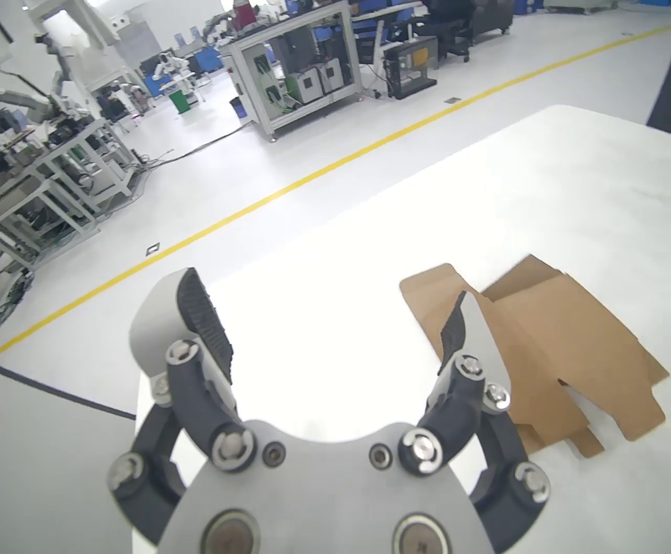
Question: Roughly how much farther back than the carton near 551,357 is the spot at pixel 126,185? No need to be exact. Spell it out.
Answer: two hundred seventy-four centimetres

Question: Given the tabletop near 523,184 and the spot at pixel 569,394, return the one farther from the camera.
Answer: the tabletop near 523,184

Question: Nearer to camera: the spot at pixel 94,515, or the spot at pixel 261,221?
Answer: the spot at pixel 94,515

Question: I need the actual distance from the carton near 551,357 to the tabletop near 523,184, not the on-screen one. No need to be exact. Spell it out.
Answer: thirty-four centimetres

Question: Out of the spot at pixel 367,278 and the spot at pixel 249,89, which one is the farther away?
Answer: the spot at pixel 249,89

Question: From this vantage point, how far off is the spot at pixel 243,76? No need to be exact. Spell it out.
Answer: two hundred twenty-eight centimetres

